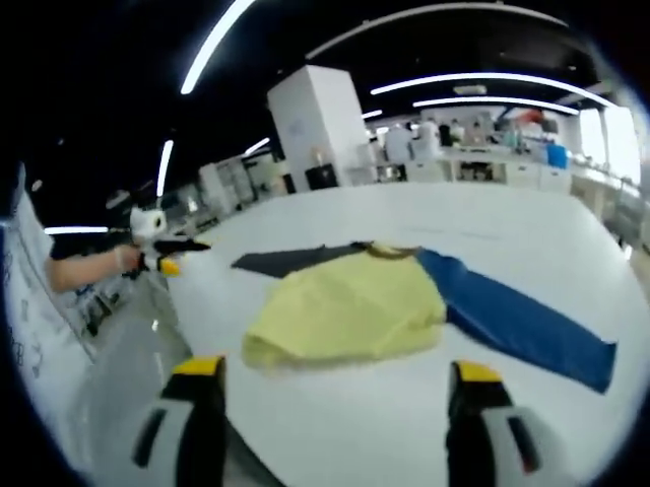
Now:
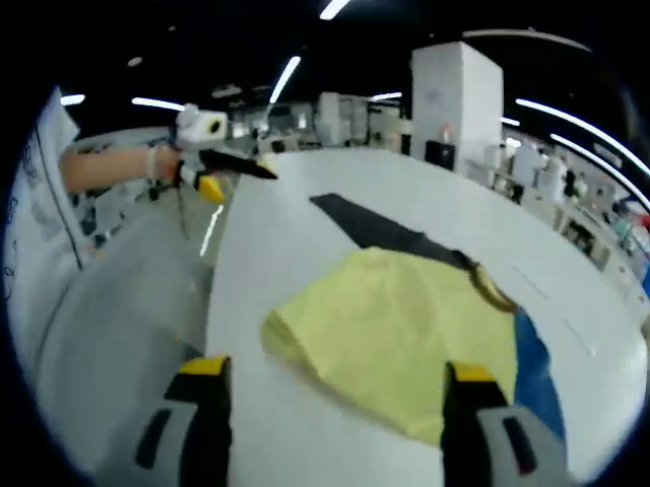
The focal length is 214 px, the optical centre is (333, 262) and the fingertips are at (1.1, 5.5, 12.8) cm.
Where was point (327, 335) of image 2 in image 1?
[288, 332]
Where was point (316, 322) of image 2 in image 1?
[276, 327]
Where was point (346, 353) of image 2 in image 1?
[308, 334]
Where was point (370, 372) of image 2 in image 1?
[328, 337]
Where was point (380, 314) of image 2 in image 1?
[315, 306]
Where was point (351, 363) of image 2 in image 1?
[315, 337]
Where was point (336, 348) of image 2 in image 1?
[300, 335]
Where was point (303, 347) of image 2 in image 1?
[277, 345]
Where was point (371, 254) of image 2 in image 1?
[290, 278]
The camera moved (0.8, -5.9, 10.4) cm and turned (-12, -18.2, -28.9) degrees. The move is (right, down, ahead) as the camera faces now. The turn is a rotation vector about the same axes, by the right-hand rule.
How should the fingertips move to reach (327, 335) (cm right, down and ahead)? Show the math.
Same point in image 1: (288, 332)
Lens distortion: small
Corrected for the turn = (288, 332) rotated by (12, 18.2, 28.9) degrees = (339, 273)
Shift in y = 273 - 335 = -62 px
Pixels from centre = 273 - 262 = 11 px
Depth = (focal length × move down - pixels from centre × move ahead) / shift = (214 × (-5.9) - 11 × 10.4) / (-62) = (-1262.6 - 114.4) / (-62) = -1377 / (-62) = 22.2 cm
Right of the camera ≈ -0.6 cm
Down from the camera ≈ 7.8 cm
From the fingertips = (right, down, depth) - fingertips = (-0.6, 7.8, 22.2) - (1.1, 5.5, 12.8) = (-1.7, 2.3, 9.4) cm
Between the fingers? no
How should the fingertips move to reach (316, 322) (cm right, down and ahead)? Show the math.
Same point in image 1: (276, 327)
Lens distortion: small
Corrected for the turn = (276, 327) rotated by (12, 18.2, 28.9) degrees = (332, 263)
Shift in y = 263 - 322 = -59 px
Pixels from centre = 263 - 262 = 1 px
Depth = (focal length × move down - pixels from centre × move ahead) / shift = (214 × (-5.9) - 1 × 10.4) / (-59) = (-1262.6 - 10.4) / (-59) = -1273 / (-59) = 21.6 cm
Right of the camera = (x - centre x) × depth / focal length = (316 - 333) × 21.6 / 214 = -1.7 cm
Down from the camera = (y - centre y) × depth / focal length = (322 - 262) × 21.6 / 214 = 6.1 cm
From the fingertips = (right, down, depth) - fingertips = (-1.7, 6.1, 21.6) - (1.1, 5.5, 12.8) = (-2.8, 0.6, 8.8) cm
Between the fingers? no
